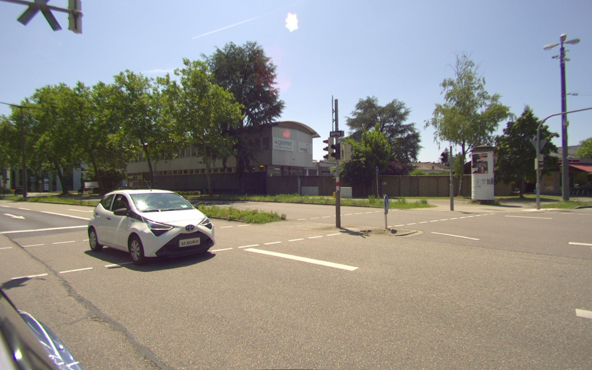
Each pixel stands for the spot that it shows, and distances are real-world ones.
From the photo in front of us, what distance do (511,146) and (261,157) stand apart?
26508 mm

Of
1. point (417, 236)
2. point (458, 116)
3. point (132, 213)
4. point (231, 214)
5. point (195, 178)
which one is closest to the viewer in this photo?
point (132, 213)

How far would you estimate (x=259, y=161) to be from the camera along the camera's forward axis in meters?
39.4

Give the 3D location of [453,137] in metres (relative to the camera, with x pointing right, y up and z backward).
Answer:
(15.85, 4.45, -30.04)

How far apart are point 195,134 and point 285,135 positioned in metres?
12.6

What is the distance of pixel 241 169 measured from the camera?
1409 inches

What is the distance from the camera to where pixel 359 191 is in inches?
1377

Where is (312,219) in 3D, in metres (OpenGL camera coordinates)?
(0.93, -1.52, -13.67)

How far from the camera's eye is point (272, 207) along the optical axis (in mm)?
20322

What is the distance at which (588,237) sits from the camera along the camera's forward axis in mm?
8155

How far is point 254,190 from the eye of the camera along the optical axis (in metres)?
40.8

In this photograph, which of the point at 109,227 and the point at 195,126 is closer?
the point at 109,227

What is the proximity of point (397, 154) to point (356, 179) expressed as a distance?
26899mm

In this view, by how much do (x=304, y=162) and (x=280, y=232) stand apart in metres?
33.8

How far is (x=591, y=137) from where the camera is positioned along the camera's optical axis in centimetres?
3913

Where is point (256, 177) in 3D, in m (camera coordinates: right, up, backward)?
(-4.66, 0.87, -40.48)

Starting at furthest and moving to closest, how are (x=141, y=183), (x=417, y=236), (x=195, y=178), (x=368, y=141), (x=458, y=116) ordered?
(x=141, y=183)
(x=195, y=178)
(x=368, y=141)
(x=458, y=116)
(x=417, y=236)

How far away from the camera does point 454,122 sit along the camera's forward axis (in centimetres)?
2748

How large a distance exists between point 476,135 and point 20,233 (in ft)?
113

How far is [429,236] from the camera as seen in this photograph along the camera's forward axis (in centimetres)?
832

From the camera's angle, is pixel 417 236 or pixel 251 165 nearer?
pixel 417 236

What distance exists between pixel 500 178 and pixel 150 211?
105 ft

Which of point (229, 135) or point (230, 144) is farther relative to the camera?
point (229, 135)
